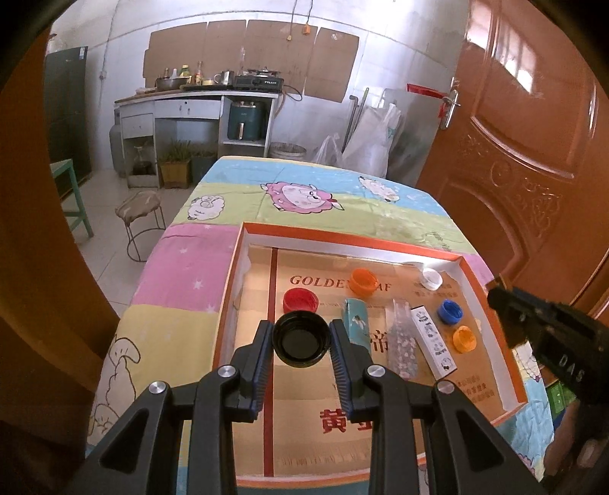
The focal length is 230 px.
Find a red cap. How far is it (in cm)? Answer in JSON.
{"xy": [300, 299], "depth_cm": 20.2}
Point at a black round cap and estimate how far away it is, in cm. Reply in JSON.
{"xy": [301, 338], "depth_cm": 11.7}
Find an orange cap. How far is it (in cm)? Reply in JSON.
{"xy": [363, 281], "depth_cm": 24.2}
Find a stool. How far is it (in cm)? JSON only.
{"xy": [140, 205], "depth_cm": 89.0}
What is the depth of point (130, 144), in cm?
124.7
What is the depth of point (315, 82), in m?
1.44
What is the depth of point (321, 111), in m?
1.59
